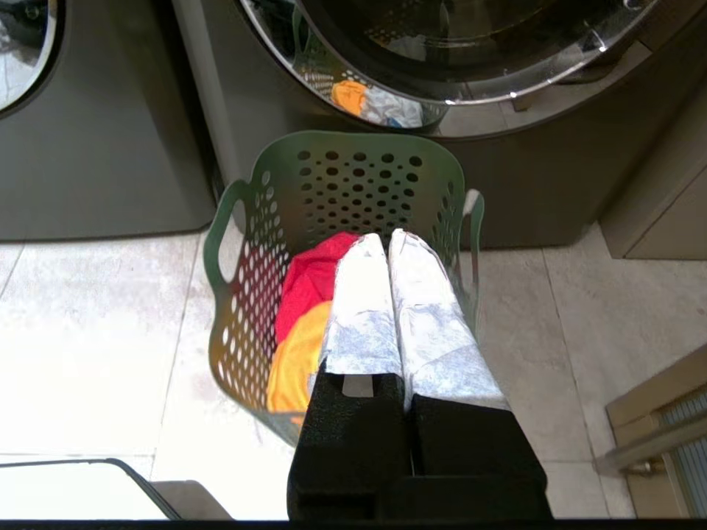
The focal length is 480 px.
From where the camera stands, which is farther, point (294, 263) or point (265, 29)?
point (294, 263)

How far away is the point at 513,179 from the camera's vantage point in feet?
2.425

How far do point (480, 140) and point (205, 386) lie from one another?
562 millimetres

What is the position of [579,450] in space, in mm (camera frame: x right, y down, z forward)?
(343, 281, 724)

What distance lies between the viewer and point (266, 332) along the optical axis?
0.688 metres

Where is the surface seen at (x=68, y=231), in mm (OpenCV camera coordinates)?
(-524, -62, 861)

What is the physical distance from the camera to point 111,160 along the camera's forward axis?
0.732 meters

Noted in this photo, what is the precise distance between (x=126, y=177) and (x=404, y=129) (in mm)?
457

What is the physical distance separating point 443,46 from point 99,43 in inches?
16.46

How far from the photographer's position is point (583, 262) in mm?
908

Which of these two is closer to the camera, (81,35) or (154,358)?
(81,35)

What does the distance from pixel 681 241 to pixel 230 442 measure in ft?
2.788

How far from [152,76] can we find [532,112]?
0.503 meters

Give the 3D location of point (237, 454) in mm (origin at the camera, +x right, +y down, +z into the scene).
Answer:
(-174, 282, 705)

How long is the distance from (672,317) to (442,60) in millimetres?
636

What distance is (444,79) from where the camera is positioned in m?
0.588

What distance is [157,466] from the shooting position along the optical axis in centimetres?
69.3

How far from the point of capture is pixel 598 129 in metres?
0.660

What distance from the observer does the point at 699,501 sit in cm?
57.0

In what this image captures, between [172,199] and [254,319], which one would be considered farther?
[172,199]

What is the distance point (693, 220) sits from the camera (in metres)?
0.812
